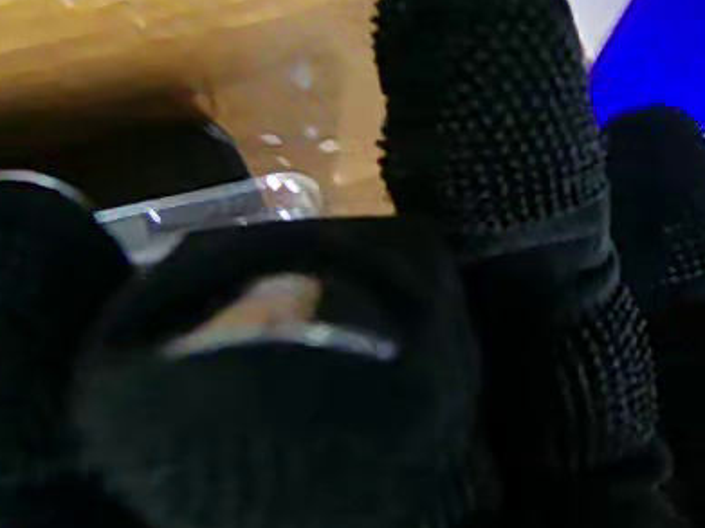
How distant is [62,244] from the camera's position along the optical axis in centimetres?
9.8

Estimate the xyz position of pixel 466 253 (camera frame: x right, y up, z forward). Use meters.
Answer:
(0.011, 0.001, 0.092)

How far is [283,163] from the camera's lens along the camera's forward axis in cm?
25.5

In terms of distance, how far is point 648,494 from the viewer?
9.2 centimetres

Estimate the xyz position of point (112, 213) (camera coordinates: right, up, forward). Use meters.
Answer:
(-0.047, 0.011, 0.208)

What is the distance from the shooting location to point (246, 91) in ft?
0.74

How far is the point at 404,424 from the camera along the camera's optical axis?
7.9 centimetres

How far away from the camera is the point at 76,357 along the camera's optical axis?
9.5cm

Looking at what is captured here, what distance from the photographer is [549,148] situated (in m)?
0.09

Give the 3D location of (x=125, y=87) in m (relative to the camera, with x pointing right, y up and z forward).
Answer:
(-0.046, 0.037, 0.213)

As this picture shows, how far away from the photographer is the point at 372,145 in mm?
263

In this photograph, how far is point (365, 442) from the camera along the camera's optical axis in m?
0.08
